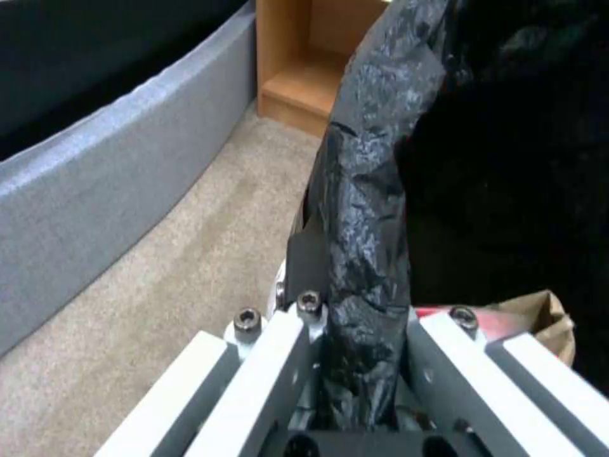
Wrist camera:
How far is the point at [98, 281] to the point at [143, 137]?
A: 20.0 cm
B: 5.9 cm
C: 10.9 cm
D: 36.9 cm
A

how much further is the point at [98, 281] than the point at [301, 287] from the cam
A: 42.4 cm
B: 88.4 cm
A

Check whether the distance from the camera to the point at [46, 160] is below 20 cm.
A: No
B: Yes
A

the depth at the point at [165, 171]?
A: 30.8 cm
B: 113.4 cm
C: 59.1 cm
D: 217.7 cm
C

